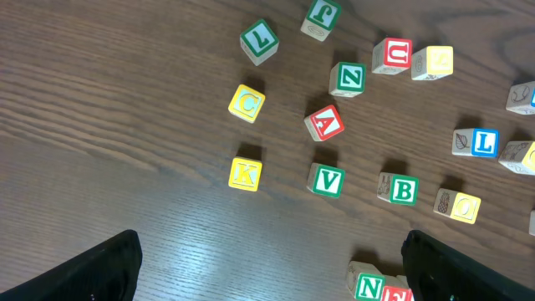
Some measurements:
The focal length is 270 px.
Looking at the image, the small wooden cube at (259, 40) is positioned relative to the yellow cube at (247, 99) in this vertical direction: up.
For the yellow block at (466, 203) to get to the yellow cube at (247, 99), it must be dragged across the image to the left.
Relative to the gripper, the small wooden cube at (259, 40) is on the left.
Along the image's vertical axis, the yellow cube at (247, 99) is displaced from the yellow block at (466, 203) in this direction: up.
